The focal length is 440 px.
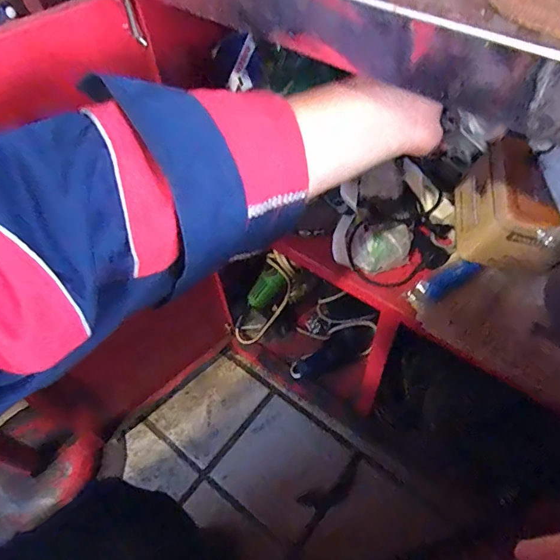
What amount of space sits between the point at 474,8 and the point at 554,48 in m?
0.047

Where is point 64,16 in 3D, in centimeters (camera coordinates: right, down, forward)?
(-17.7, -21.7, 37.2)

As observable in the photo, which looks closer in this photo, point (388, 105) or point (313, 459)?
point (388, 105)

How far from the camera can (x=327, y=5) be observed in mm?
241

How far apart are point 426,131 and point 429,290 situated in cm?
20.5

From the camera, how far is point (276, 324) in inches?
36.24

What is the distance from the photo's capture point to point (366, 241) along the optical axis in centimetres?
50.4

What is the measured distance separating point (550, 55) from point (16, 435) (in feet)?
3.047

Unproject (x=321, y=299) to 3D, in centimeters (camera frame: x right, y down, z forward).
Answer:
(8.9, 4.2, 91.6)

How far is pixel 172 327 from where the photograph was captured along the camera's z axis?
0.850 metres

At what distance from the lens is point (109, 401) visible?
854 millimetres

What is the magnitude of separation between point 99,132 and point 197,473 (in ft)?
2.490

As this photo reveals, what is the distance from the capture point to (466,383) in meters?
0.714

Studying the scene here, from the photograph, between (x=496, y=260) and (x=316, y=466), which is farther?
(x=316, y=466)

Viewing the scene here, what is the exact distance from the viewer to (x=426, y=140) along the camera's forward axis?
34.0 cm

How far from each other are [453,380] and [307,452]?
0.309 metres

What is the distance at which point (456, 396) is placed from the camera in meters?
0.725

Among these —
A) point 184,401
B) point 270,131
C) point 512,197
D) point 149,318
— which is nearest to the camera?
point 270,131

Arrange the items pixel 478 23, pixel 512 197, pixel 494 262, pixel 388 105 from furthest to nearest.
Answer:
1. pixel 494 262
2. pixel 512 197
3. pixel 388 105
4. pixel 478 23

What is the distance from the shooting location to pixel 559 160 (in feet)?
1.367

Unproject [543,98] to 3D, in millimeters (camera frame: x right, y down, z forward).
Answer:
(124, -85, 202)

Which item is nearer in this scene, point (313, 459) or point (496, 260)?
point (496, 260)

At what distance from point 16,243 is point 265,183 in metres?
0.142
